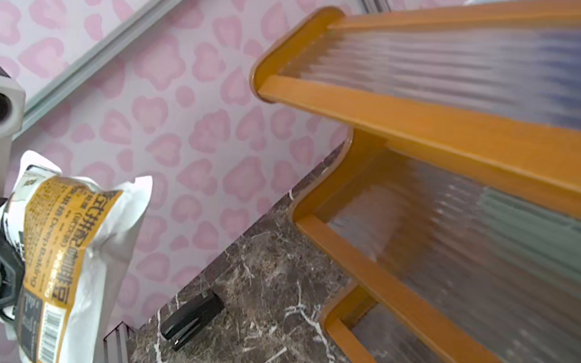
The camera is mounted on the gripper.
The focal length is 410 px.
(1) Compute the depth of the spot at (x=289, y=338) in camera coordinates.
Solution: 550 mm
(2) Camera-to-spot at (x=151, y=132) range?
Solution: 701 mm
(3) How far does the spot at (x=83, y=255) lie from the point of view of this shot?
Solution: 150 mm
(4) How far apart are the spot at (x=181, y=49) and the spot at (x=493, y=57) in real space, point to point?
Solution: 566 mm
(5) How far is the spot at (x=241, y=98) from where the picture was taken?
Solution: 755 mm
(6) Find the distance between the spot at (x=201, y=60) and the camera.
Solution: 704 mm
